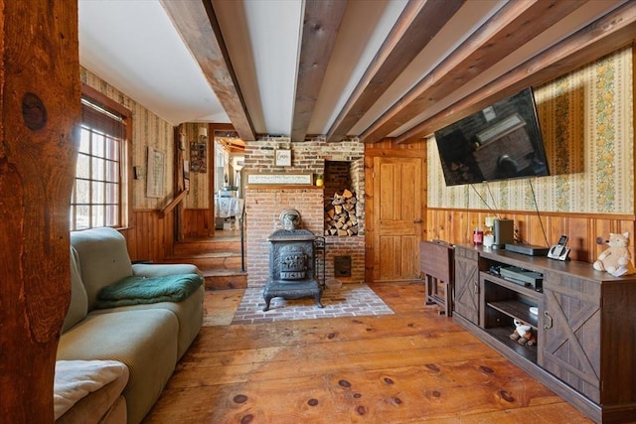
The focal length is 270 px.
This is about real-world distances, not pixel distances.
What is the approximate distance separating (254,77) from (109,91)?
163 cm

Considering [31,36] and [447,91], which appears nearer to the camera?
[31,36]

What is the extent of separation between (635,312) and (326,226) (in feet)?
10.5

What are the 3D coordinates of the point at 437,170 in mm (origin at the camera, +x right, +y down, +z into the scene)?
(1796, -626, 4012)

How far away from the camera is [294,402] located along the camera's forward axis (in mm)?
1670

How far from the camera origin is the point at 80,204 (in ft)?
8.31

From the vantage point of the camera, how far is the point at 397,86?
2.42 metres

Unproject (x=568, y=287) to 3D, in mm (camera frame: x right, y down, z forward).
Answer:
(1567, 472, 1670)

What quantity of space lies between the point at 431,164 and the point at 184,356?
3.96m

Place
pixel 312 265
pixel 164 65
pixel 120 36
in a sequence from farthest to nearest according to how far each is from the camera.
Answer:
pixel 312 265
pixel 164 65
pixel 120 36

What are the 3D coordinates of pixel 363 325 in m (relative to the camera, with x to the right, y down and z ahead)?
(0.46, 1.14, 2.70)

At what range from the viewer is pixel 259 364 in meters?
2.05

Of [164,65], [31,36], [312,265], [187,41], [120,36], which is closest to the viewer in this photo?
[31,36]

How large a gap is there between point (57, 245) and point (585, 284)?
2390 millimetres

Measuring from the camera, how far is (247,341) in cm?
240

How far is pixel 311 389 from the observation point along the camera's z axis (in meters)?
1.78

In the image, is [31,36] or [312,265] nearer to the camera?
[31,36]

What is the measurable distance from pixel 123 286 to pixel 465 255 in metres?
3.05

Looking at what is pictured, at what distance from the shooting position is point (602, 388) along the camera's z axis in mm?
1501

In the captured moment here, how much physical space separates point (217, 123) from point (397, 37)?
13.3 feet

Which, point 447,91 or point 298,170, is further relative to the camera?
point 298,170

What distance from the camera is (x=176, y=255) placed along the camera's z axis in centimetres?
412

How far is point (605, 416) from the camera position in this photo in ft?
4.91
